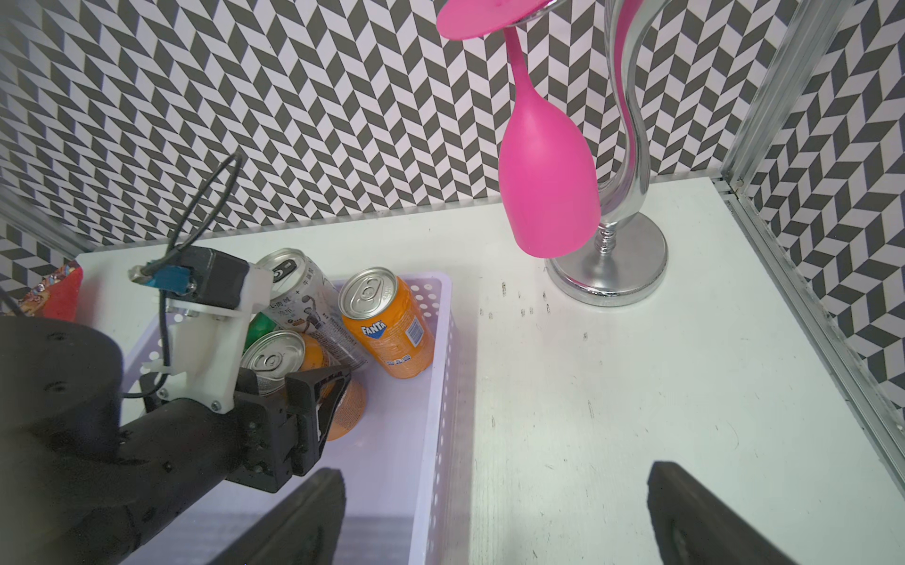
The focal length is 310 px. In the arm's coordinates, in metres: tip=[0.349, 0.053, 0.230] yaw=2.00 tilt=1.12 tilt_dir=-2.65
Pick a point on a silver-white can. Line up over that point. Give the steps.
Silver-white can: at (303, 309)
Where the gripper would land: (514, 525)
Gap right in the picture ≈ -0.168 m
Gap up in the picture ≈ 0.140 m
Picture right, in the arm's axes = (cos(yaw), sin(yaw)) = (cos(2.00), sin(2.00)) = (-0.416, 0.909)
Picture up, in the arm's axes = (-sin(yaw), cos(yaw)) = (-0.909, -0.416)
Move = gap right × picture right + gap up × picture up = -0.168 × (-0.416, 0.909) + 0.140 × (-0.909, -0.416) = (-0.057, -0.211) m
Goal = tip + move = (0.349, 0.053) + (-0.057, -0.211) = (0.292, -0.158) m
Distance to move = √((-0.057)² + (-0.211)²) = 0.219 m
Lined up to begin with (within 0.02 m)? 0.219 ≥ 0.02, so no
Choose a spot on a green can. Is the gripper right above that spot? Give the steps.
Green can: at (262, 324)
Where the gripper would land: (514, 525)
Gap right in the picture ≈ -0.213 m
Gap up in the picture ≈ 0.135 m
Picture right, in the arm's axes = (cos(yaw), sin(yaw)) = (cos(2.00), sin(2.00)) = (-0.416, 0.909)
Picture up, in the arm's axes = (-sin(yaw), cos(yaw)) = (-0.909, -0.416)
Move = gap right × picture right + gap up × picture up = -0.213 × (-0.416, 0.909) + 0.135 × (-0.909, -0.416) = (-0.034, -0.250) m
Goal = tip + move = (0.349, 0.053) + (-0.034, -0.250) = (0.315, -0.197) m
Distance to move = √((-0.034)² + (-0.250)²) = 0.252 m
Lined up (within 0.02 m)? 0.252 ≥ 0.02, so no
